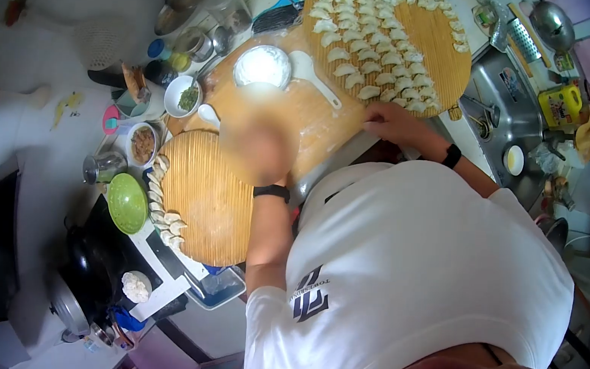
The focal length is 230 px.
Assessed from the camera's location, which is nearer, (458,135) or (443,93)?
(443,93)

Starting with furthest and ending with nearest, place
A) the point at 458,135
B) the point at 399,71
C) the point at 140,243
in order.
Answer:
1. the point at 140,243
2. the point at 458,135
3. the point at 399,71

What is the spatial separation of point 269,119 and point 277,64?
146 millimetres

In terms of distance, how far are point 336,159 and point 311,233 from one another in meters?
0.394

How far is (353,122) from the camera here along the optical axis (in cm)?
54.8

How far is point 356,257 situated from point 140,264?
86.0cm

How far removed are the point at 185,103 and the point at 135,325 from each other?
3.464 ft

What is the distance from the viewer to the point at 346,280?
20.5 centimetres

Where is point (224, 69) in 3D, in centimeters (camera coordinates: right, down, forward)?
(-19.4, -31.9, 56.9)

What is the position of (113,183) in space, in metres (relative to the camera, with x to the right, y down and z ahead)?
(-0.598, -0.002, 0.601)

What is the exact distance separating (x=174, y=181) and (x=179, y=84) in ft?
0.909

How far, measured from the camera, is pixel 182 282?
694 mm

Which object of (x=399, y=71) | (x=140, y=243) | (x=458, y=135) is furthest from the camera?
(x=140, y=243)

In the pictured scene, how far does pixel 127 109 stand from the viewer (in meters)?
0.502

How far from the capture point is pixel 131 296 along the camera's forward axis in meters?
0.615

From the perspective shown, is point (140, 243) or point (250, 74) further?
point (140, 243)

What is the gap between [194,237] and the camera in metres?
0.647

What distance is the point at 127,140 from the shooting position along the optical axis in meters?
0.587

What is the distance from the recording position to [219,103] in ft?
1.872

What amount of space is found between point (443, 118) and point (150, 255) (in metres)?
1.079

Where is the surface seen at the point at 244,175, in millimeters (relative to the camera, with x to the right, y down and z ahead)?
(-124, -21, 560)

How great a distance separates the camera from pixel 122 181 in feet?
2.028
